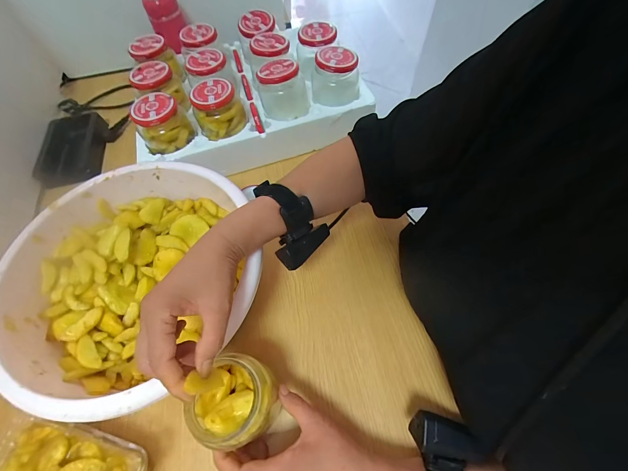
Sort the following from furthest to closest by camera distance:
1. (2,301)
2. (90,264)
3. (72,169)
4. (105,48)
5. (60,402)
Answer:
1. (105,48)
2. (72,169)
3. (90,264)
4. (2,301)
5. (60,402)

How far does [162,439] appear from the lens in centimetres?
34.5

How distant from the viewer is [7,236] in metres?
0.539

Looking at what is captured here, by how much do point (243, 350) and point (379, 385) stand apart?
18.1 centimetres

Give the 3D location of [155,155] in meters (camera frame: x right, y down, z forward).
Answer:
(-0.261, -0.131, 0.471)

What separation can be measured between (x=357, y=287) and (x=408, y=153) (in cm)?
20.0

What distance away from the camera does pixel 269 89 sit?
466 mm

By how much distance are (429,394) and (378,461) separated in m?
0.105

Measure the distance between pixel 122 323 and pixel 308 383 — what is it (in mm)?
250

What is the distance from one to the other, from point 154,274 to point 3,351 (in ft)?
0.505

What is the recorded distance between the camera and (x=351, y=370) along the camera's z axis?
369 mm

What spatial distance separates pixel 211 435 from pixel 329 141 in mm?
476

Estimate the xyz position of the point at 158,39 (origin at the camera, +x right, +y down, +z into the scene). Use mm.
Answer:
(-293, -369, 539)

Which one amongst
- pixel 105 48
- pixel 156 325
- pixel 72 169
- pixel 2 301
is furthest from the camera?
pixel 105 48

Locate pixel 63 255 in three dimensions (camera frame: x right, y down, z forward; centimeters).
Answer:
(-33.0, 2.6, 37.7)

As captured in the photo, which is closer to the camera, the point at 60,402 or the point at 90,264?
the point at 60,402

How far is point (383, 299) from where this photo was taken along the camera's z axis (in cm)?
41.6

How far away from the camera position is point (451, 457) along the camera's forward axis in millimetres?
284

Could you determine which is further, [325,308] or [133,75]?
[133,75]

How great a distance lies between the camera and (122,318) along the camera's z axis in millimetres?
371

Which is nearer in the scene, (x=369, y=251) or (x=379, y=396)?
(x=379, y=396)

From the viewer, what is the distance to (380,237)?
1.526ft

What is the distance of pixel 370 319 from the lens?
1.314 feet
